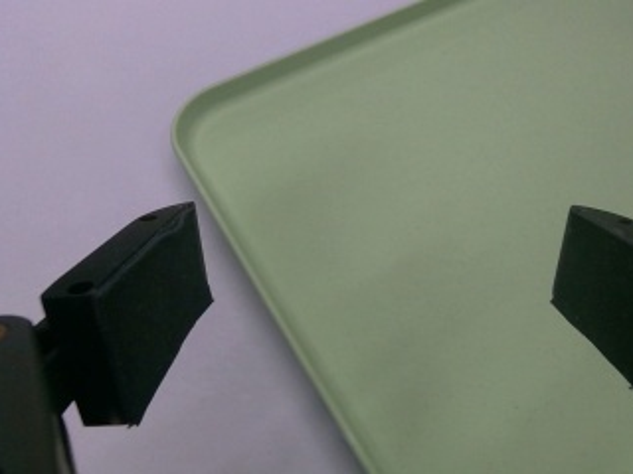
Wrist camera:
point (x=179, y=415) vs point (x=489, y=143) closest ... point (x=179, y=415)
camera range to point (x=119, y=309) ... 77mm
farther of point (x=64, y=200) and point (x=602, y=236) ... point (x=64, y=200)
